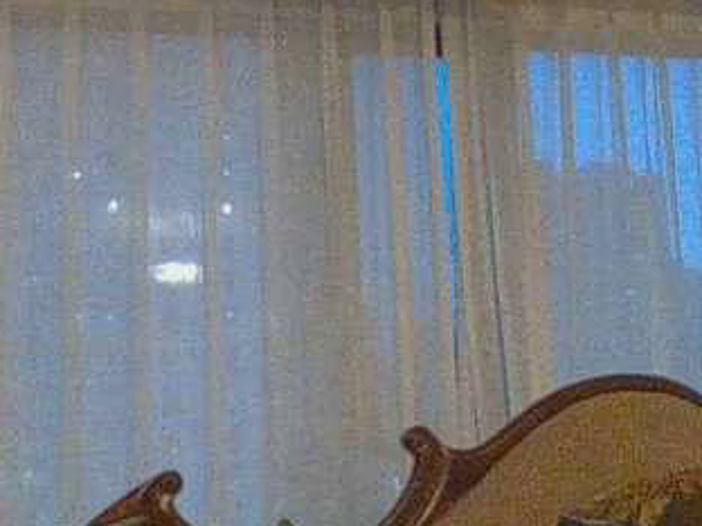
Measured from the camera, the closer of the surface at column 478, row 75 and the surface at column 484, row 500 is the surface at column 484, row 500.
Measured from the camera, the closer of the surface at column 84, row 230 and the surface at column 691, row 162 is the surface at column 84, row 230.
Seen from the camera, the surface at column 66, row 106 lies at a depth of 2.60 m.
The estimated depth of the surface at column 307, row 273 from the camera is 2.68 m.
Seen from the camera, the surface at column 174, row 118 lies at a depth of 2.66 m.
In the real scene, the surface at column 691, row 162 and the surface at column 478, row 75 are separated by 0.78 m, point to point.
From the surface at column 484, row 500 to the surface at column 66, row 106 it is 1.63 m.
